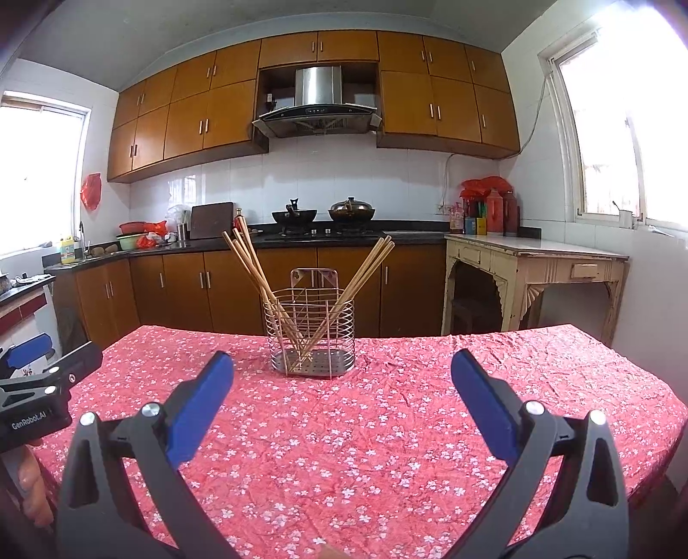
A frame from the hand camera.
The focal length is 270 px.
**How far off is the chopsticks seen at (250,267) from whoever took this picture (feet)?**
About 1.3 ft.

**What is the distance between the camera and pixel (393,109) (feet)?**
About 5.0 ft.

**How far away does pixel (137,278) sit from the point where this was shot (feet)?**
About 5.3 ft.

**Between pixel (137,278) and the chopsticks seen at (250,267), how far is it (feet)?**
About 6.2 ft.

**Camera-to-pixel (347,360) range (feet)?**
About 1.4 ft.

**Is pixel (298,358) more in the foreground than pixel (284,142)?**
Yes.

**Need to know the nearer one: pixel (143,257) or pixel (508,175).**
Pixel (143,257).

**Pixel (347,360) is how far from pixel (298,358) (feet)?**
About 0.3 ft.

